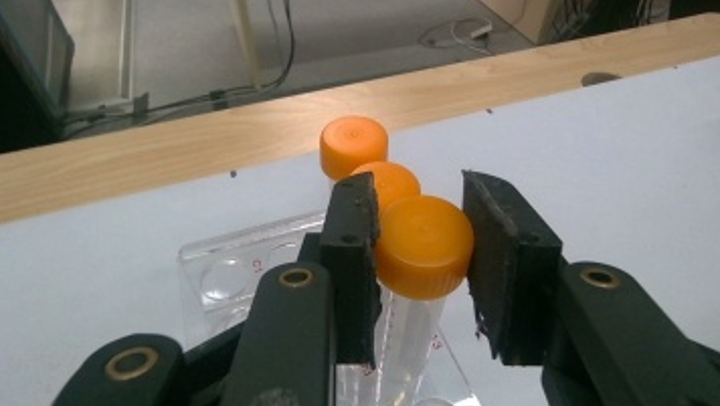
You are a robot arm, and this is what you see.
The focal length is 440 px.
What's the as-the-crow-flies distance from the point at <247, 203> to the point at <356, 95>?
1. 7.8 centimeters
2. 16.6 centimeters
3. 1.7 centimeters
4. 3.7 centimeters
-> 2.
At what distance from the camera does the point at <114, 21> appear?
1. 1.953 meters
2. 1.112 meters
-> 1.
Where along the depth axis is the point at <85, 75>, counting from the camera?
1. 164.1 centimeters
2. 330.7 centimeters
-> 1.
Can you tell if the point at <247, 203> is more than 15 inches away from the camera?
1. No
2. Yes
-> 1.
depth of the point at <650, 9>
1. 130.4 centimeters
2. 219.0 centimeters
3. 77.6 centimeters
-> 1.
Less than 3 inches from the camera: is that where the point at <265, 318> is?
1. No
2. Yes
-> 2.
